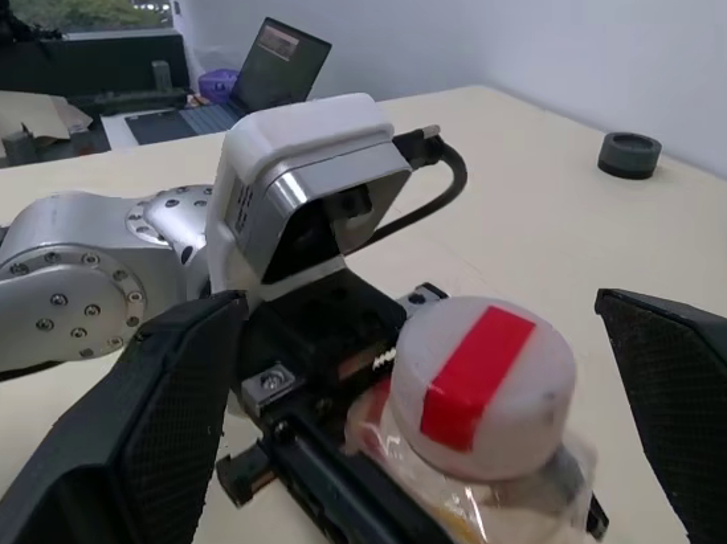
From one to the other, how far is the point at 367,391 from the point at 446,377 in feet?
0.186

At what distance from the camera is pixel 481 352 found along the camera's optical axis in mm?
105

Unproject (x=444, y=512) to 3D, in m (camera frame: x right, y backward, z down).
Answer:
(0.017, -0.110, 0.050)

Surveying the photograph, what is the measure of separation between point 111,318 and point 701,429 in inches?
7.35

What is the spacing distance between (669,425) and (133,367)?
79mm

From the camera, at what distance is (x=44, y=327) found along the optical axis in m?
0.190

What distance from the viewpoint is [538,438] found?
3.96 inches

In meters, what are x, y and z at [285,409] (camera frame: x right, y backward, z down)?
(-0.021, -0.144, 0.038)

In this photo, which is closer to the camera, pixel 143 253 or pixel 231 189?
pixel 231 189

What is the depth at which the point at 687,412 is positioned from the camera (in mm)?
75

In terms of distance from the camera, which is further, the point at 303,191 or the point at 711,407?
the point at 303,191

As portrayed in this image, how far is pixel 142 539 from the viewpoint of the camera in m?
0.063

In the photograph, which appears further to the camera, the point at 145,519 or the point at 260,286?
the point at 260,286

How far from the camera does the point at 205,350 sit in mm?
82

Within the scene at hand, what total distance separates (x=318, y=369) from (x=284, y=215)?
0.049m

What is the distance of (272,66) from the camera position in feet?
3.116

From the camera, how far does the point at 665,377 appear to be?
81 millimetres

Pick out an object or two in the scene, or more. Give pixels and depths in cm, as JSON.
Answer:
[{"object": "orange drink", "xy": [464, 511], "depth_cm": 10.8}]
